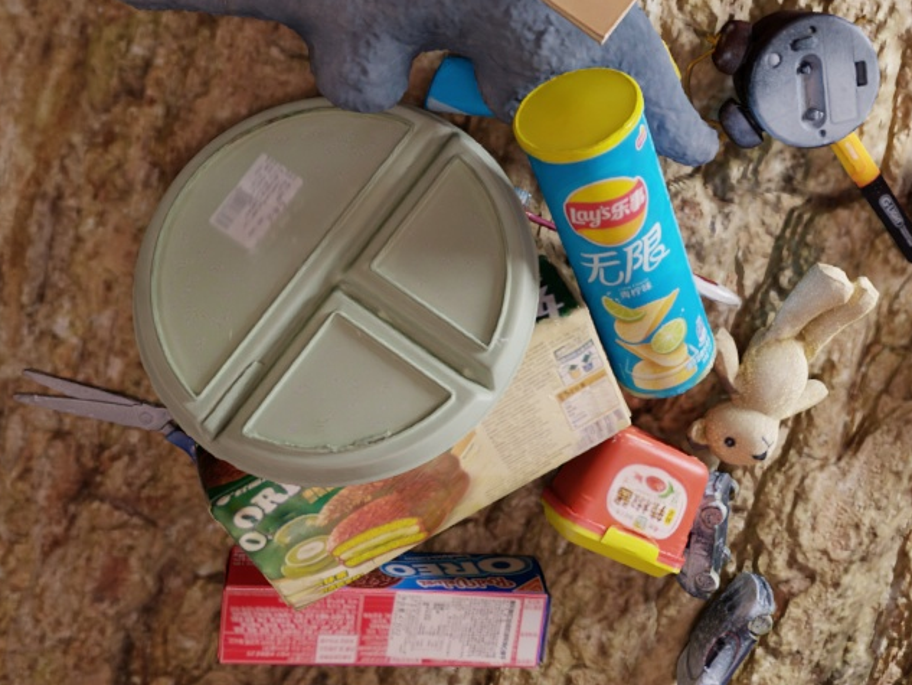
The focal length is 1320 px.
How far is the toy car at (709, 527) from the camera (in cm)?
90.3
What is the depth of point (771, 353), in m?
0.830
